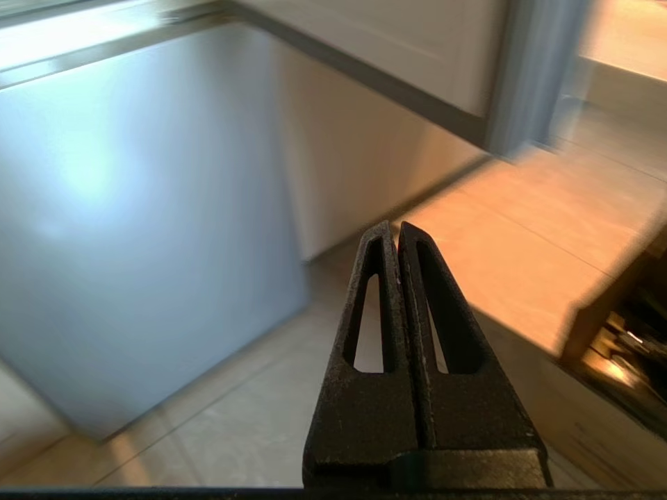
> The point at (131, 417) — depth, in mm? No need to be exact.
Roughly 1048 millimeters.
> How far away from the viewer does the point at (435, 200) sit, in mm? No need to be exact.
Roughly 1549 millimeters.
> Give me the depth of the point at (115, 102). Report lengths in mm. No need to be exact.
Roughly 678 millimeters.
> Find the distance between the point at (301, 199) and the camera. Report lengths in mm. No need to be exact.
Roughly 1128 millimeters.
